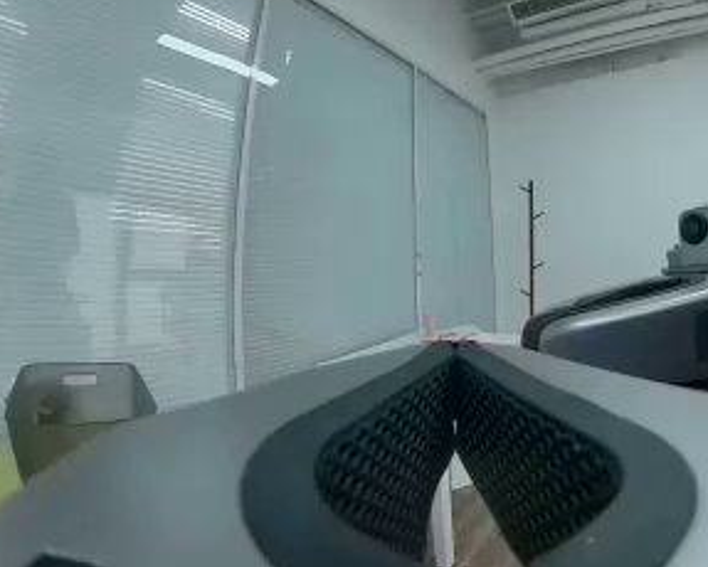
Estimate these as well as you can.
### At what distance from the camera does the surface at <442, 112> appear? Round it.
214 centimeters or so.

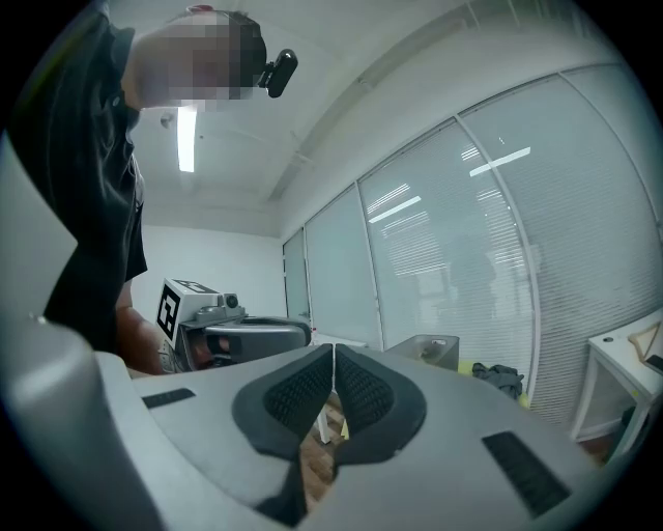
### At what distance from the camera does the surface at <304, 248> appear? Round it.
231 centimeters or so.

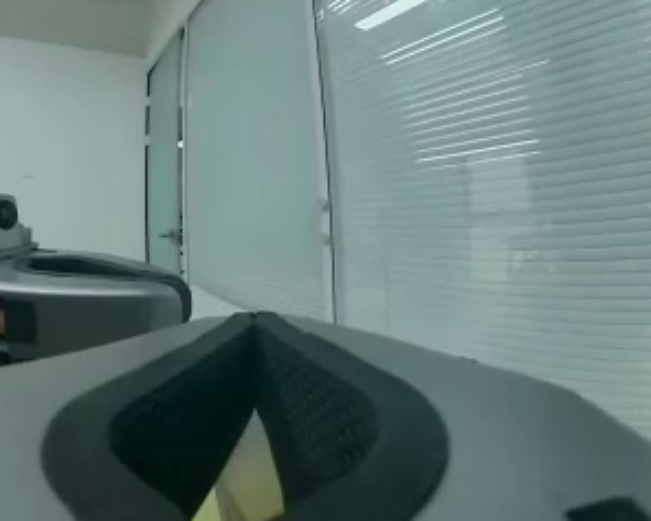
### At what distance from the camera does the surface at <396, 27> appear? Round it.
70 centimeters or so.

